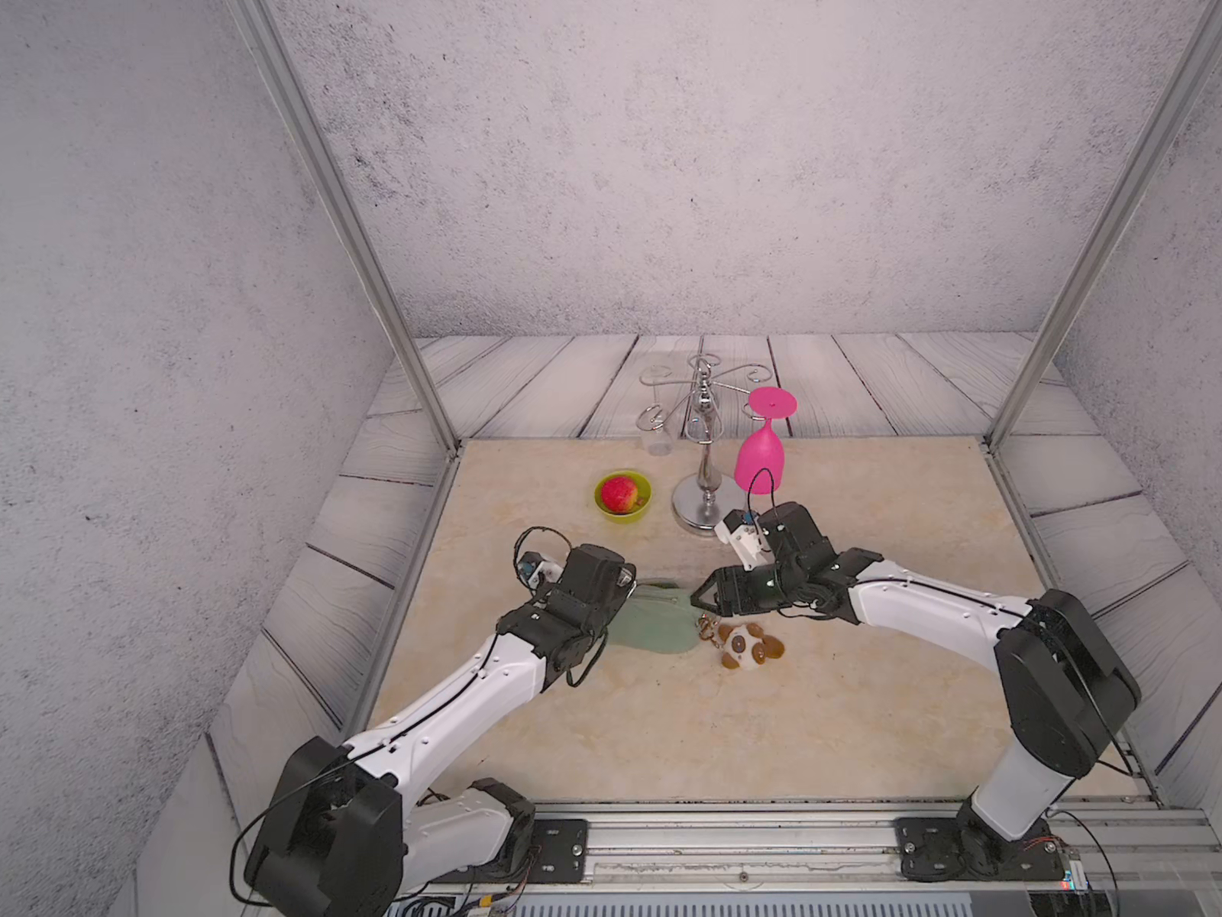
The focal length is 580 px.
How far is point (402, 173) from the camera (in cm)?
86.5
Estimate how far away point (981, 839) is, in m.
0.646
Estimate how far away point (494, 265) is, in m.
0.973
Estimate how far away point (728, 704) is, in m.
0.877
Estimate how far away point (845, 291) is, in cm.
101.7
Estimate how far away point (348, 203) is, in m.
0.878
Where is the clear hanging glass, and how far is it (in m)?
(658, 435), 1.063 m
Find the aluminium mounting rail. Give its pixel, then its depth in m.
(770, 859), 0.748 m
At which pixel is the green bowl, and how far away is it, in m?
(644, 489), 1.099 m
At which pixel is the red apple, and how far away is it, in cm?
(618, 493), 106.8 cm
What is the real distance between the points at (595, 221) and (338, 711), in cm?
86.8
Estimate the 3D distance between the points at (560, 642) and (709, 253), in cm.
67.8
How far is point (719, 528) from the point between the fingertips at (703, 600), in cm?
11.3
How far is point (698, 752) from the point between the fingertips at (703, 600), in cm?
21.6
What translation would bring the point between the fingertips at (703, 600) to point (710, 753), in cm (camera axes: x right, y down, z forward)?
1.0, 21.5, -2.8
